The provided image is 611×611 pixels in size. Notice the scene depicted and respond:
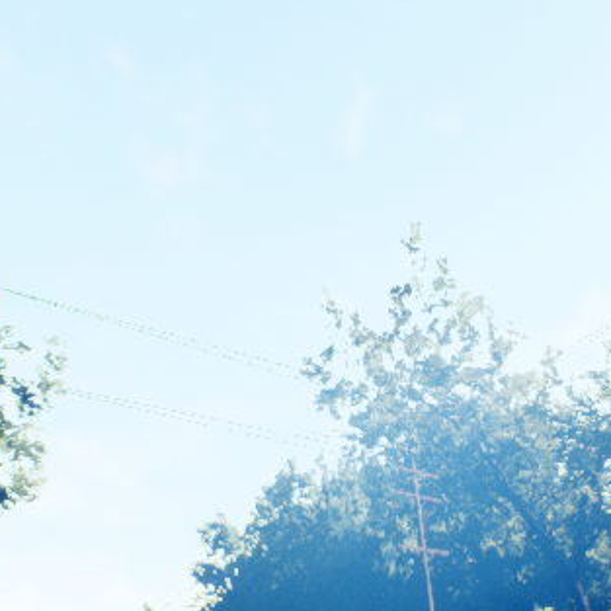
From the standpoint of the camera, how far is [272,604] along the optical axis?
206 feet

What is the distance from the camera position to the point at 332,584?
6023cm

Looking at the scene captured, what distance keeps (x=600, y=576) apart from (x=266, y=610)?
34.9 metres

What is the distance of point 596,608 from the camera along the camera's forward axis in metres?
54.8

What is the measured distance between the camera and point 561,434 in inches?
1245

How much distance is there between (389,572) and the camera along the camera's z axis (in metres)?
51.4

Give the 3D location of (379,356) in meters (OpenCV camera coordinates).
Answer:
(4.30, 3.26, 34.16)

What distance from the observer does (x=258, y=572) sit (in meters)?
65.2

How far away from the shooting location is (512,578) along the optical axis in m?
49.7

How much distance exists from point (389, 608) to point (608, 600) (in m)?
23.2

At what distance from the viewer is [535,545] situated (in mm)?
54739

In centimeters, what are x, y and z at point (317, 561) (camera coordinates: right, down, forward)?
(138, 2644, 6040)

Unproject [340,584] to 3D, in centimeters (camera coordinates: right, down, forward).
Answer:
(376, 2946, 6110)

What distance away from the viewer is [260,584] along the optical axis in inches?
2342
